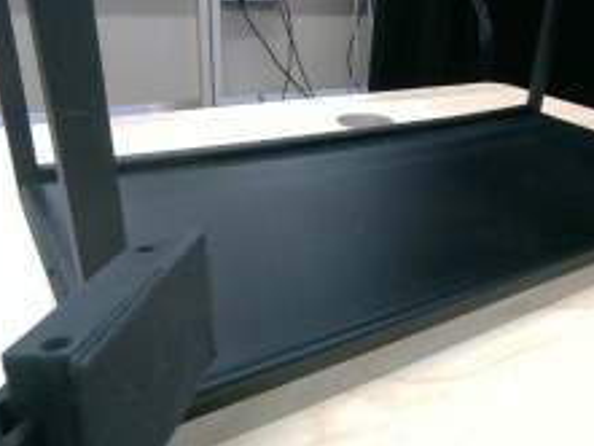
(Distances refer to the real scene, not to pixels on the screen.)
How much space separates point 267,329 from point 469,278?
83 millimetres

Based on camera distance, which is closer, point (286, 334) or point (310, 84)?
point (286, 334)

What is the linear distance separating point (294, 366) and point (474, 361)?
6.2cm

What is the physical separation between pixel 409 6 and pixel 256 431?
1.402 metres

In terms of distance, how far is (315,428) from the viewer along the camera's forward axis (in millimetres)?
164

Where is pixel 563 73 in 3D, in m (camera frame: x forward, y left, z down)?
(1.083, -0.527, -0.298)

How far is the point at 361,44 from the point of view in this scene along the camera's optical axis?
173.9 cm

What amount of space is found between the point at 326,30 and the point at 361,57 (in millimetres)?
150

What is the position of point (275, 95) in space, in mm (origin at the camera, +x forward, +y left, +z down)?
(1681, 54, -363)

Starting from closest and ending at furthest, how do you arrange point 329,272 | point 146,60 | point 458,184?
point 329,272 → point 458,184 → point 146,60

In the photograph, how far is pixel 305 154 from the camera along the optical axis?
0.340 meters

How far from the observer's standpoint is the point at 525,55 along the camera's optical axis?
1.246 metres

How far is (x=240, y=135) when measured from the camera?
41.0 cm

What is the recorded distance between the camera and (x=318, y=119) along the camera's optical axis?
449mm

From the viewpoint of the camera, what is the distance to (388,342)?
19.2cm

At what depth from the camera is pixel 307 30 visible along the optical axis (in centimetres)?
164.6

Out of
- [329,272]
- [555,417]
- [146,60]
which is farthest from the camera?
[146,60]

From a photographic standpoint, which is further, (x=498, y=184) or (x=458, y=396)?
(x=498, y=184)

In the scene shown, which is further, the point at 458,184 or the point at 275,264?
the point at 458,184

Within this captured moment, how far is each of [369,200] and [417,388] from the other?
0.124 m

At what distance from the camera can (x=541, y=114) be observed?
45.3 cm

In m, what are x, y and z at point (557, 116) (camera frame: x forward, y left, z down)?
(0.491, -0.234, -0.096)

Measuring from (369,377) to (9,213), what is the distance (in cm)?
19.4
